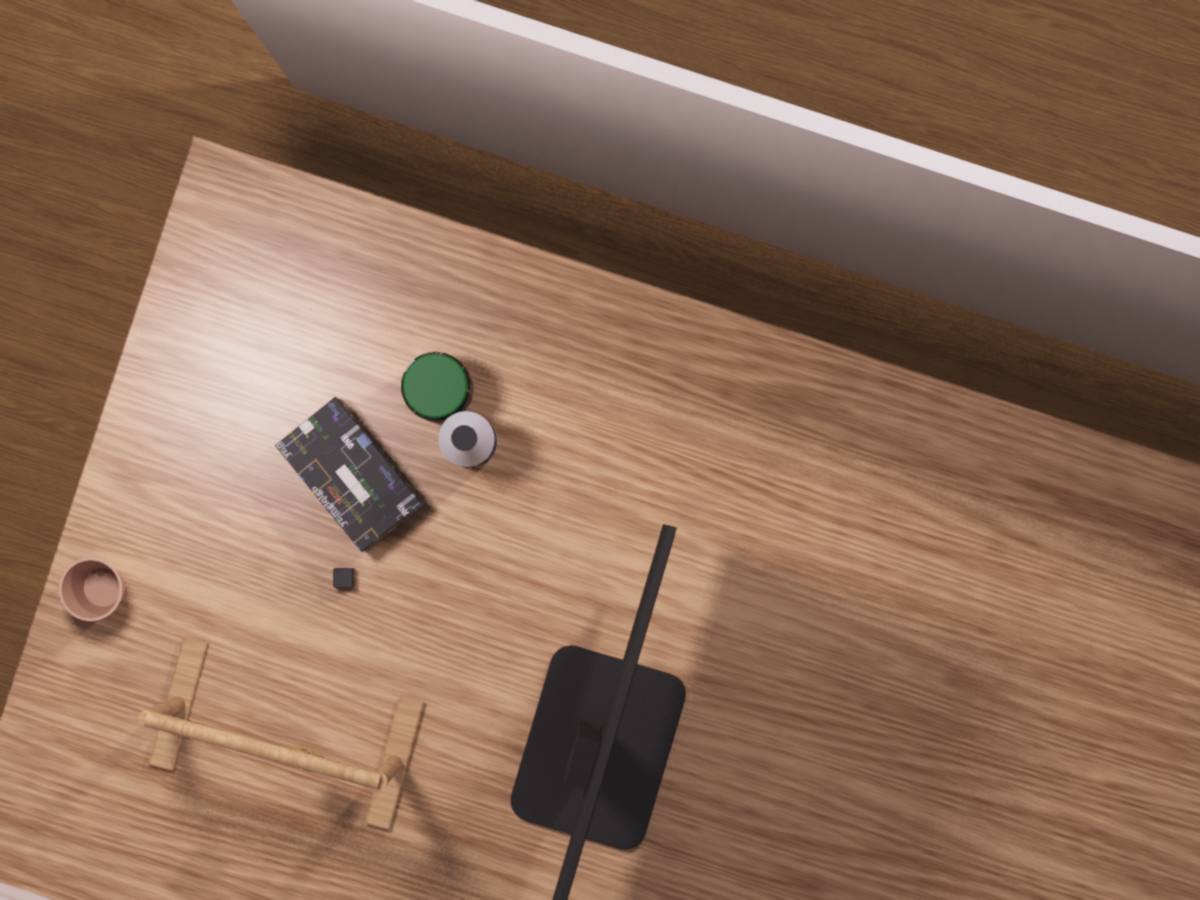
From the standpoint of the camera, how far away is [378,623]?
3.453 meters

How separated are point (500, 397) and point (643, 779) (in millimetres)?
494

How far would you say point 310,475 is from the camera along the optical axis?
3397mm

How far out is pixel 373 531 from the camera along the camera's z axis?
339.5 cm

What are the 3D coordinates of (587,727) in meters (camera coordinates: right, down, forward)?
(-0.015, 0.325, 3.332)

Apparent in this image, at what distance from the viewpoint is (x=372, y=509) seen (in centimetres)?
339.6

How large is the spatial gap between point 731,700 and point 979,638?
0.310 meters

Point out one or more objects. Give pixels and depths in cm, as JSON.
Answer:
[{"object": "cube", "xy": [343, 577], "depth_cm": 343.0}, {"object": "jar", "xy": [436, 386], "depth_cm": 335.0}]

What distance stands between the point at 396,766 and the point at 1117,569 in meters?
0.903

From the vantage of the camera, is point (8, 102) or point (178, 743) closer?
point (178, 743)

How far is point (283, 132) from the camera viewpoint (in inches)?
165.83

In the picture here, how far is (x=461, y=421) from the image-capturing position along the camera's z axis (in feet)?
10.870

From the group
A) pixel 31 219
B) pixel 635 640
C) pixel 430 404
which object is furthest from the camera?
pixel 31 219

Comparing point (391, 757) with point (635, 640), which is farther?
point (391, 757)

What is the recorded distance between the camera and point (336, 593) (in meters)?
3.453

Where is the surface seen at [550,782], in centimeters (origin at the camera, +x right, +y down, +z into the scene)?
(-6.0, 40.2, 343.8)

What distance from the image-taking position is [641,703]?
11.287 ft

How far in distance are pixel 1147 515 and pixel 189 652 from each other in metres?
1.173
